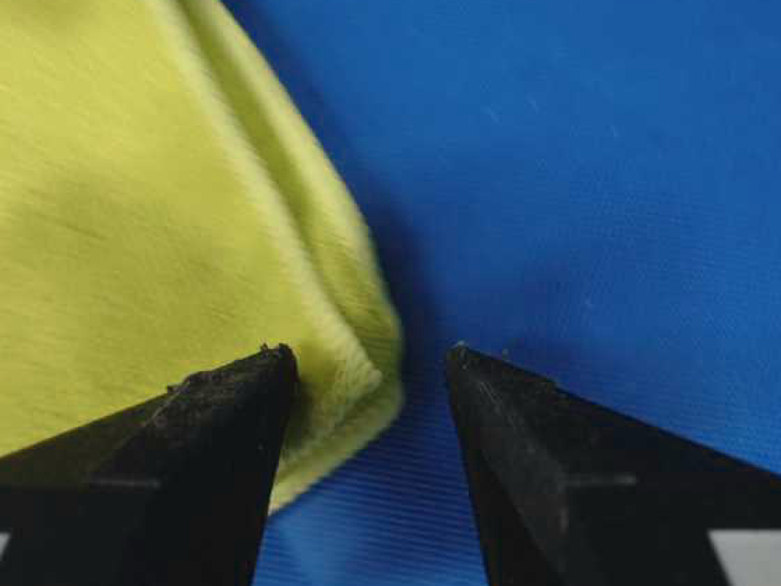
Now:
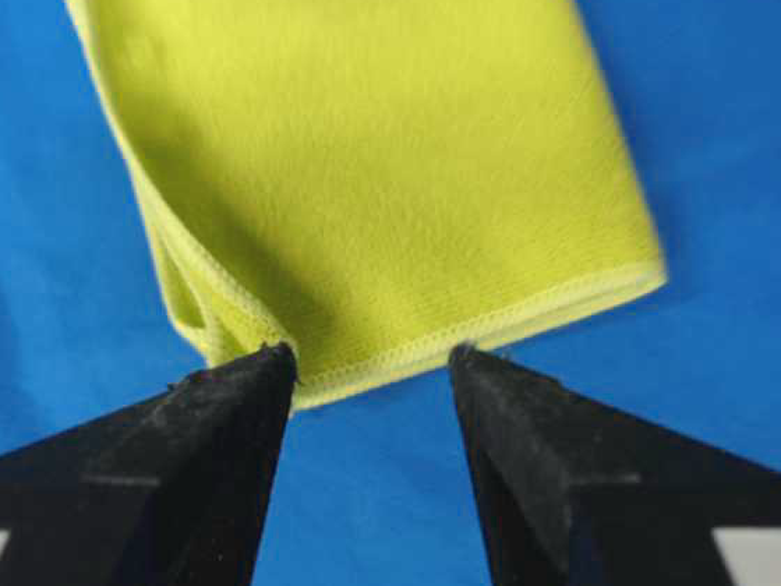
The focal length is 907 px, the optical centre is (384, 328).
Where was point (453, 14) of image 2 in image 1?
out of view
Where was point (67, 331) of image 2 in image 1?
out of view
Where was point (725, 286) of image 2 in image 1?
out of view
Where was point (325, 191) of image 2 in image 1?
out of view
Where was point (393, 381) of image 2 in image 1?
out of view
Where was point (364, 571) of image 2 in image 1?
out of view
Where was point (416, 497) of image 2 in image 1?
out of view
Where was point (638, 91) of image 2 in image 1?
out of view
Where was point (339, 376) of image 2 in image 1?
out of view
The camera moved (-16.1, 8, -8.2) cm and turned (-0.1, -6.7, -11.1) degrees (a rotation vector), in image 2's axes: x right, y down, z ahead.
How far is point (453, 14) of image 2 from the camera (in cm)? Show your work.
Same point in image 1: out of view, so can't triangulate
Depth ≈ 25.9 cm
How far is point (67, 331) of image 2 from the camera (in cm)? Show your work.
Same point in image 1: out of view, so can't triangulate
Depth ≈ 27.7 cm
